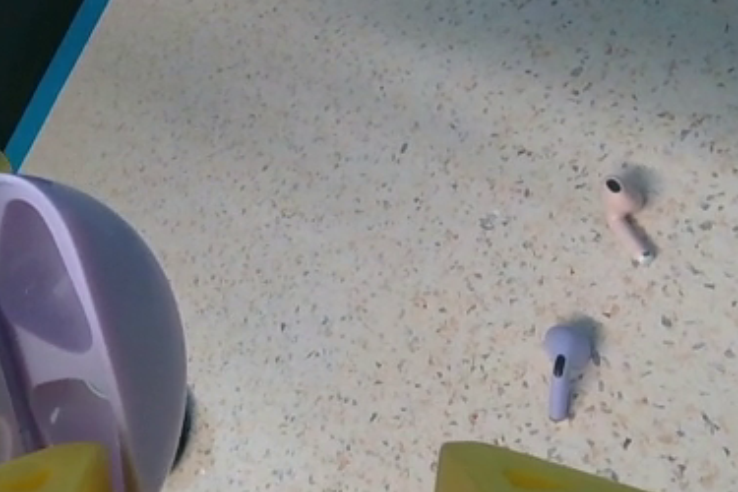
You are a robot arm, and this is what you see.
- Sorting the lavender earbud seen at (567, 369) and the pink earbud seen at (626, 211) by pixel row counted from the top, largest first, which ends up first in the list: the pink earbud seen at (626, 211) or the lavender earbud seen at (567, 369)?
= the lavender earbud
- Turn the image upside down: which of the lavender earbud seen at (567, 369) or the pink earbud seen at (626, 211) would now appear lower?
= the pink earbud
- Suppose a sheet of paper hides the photo's right half. Would most of the lavender earbud seen at (567, 369) be hidden?
= yes
